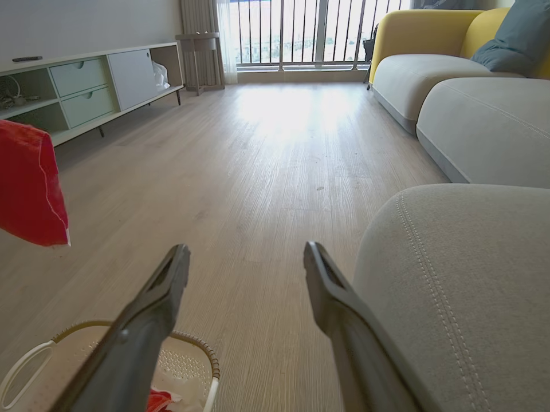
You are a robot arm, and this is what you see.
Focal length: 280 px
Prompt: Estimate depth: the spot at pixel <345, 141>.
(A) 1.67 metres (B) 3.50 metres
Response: A

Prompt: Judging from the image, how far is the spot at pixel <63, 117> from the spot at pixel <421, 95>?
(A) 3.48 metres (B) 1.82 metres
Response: B

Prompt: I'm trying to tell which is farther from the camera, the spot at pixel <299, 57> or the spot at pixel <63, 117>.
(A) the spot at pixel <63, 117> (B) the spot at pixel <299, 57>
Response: B

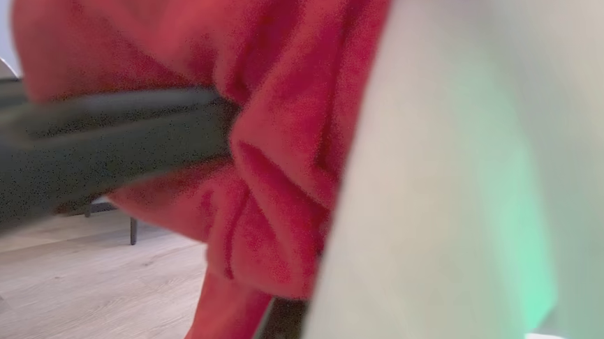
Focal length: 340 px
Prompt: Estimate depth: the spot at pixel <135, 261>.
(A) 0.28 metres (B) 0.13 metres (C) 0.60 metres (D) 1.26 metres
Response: D

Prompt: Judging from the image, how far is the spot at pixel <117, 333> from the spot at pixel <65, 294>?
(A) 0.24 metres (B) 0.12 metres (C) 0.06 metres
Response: A

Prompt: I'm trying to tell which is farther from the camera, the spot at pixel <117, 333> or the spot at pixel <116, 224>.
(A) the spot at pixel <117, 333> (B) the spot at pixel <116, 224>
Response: B

